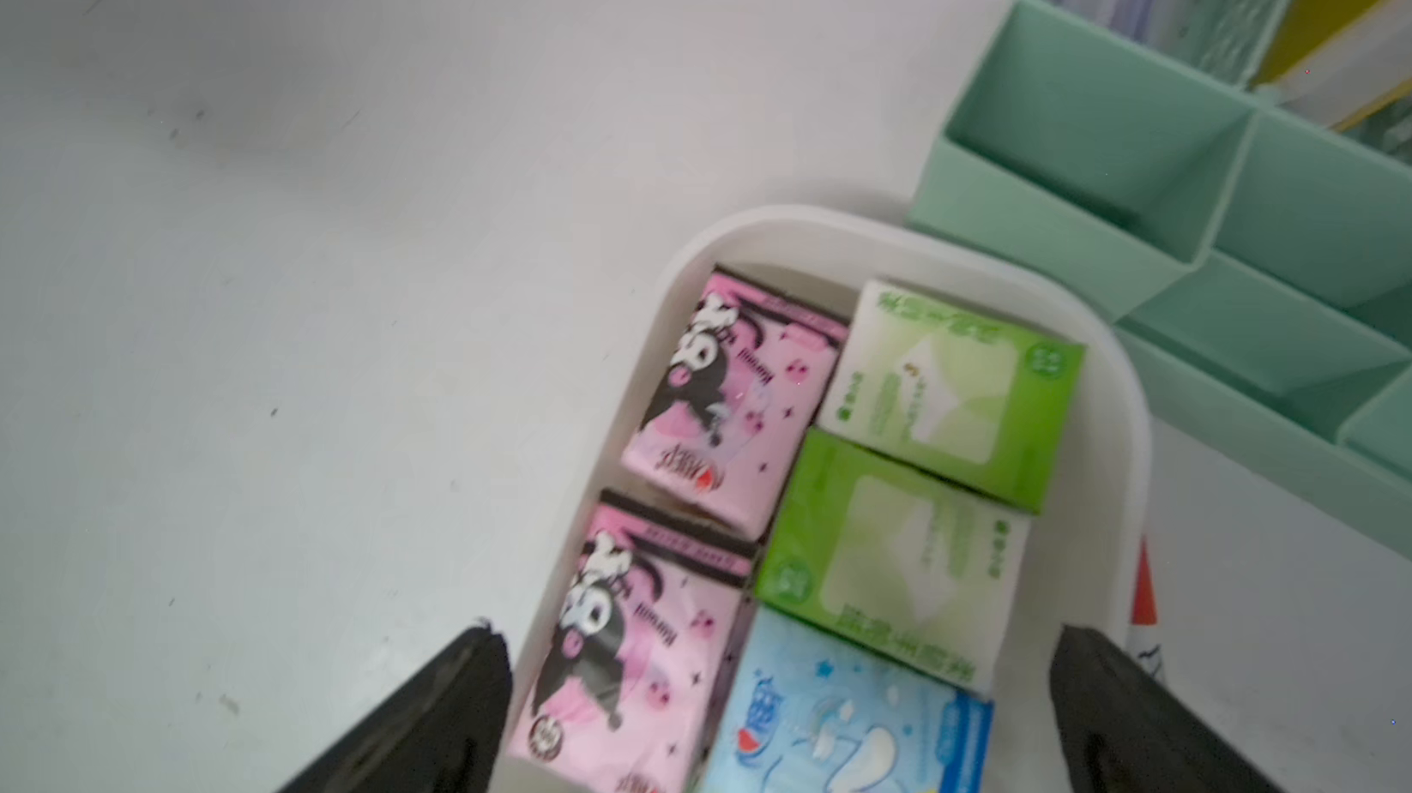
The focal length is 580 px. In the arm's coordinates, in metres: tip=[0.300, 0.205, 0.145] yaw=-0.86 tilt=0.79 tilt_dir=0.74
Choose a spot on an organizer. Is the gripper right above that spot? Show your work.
Organizer: pixel (1278, 247)
Where the gripper would land: (775, 610)
Gap right in the image ≈ 0.184 m
Gap up in the image ≈ 0.116 m
Image right, in the arm's axes = (cos(yaw), sin(yaw)) = (cos(-0.86), sin(-0.86)) = (0.652, -0.758)
Image up, in the arm's axes = (-sin(yaw), cos(yaw)) = (0.758, 0.652)
Move = gap right × image right + gap up × image up = 0.184 × (0.652, -0.758) + 0.116 × (0.758, 0.652) = (0.208, -0.064) m
Target = tip + move = (0.300, 0.205) + (0.208, -0.064) = (0.508, 0.141) m
Length of the move = √(0.208² + (-0.064)²) = 0.218 m
Lined up (within 0.02 m)? 0.218 ≥ 0.02, so no
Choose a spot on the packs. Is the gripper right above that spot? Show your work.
Packs: pixel (905, 568)
Where the gripper would land: (775, 610)
Gap right in the image ≈ 0.038 m
Gap up in the image ≈ 0.012 m
Image right, in the arm's axes = (cos(yaw), sin(yaw)) = (cos(-0.86), sin(-0.86)) = (0.652, -0.758)
Image up, in the arm's axes = (-sin(yaw), cos(yaw)) = (0.758, 0.652)
Move = gap right × image right + gap up × image up = 0.038 × (0.652, -0.758) + 0.012 × (0.758, 0.652) = (0.034, -0.021) m
Target = tip + move = (0.300, 0.205) + (0.034, -0.021) = (0.334, 0.184) m
Length of the move = √(0.034² + (-0.021)²) = 0.040 m
Lined up (within 0.02 m)? 0.040 ≥ 0.02, so no
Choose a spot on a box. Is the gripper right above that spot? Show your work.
Box: pixel (832, 225)
Where the gripper would land: (775, 610)
Gap right in the image ≈ 0.019 m
Gap up in the image ≈ 0.114 m
Image right, in the arm's axes = (cos(yaw), sin(yaw)) = (cos(-0.86), sin(-0.86)) = (0.652, -0.758)
Image up, in the arm's axes = (-sin(yaw), cos(yaw)) = (0.758, 0.652)
Move = gap right × image right + gap up × image up = 0.019 × (0.652, -0.758) + 0.114 × (0.758, 0.652) = (0.099, 0.060) m
Target = tip + move = (0.300, 0.205) + (0.099, 0.060) = (0.399, 0.265) m
Length of the move = √(0.099² + 0.060²) = 0.116 m
Lined up (within 0.02 m)? 0.116 ≥ 0.02, so no
